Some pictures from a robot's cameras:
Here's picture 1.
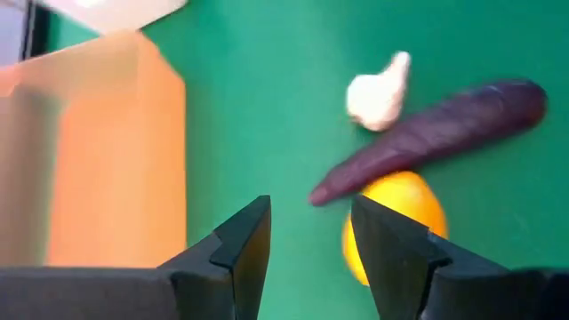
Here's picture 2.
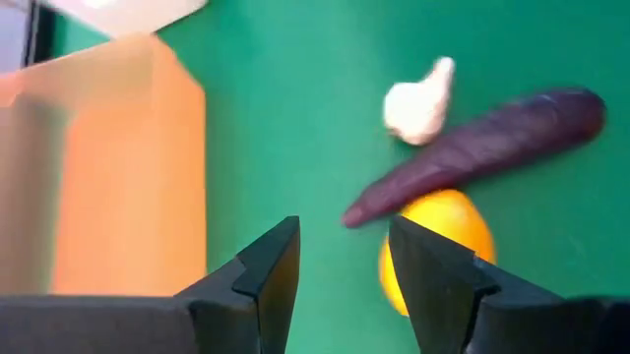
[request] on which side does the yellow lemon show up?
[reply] Right.
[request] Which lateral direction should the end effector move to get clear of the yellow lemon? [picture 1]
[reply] Left.
